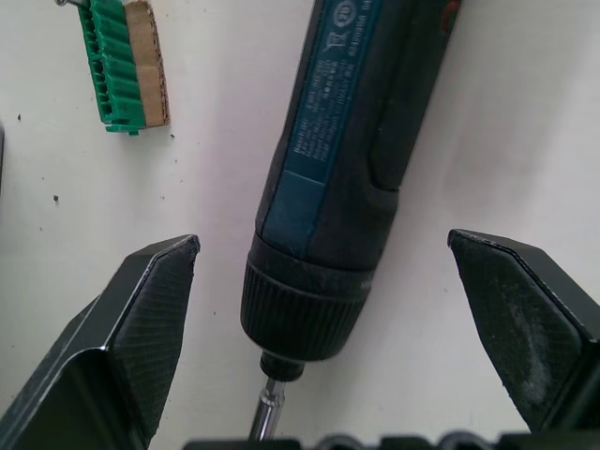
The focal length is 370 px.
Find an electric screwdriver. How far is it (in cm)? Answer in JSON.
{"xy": [373, 52], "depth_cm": 8.9}
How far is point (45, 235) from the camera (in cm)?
18.5
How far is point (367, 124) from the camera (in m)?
0.091
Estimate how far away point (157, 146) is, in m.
0.151
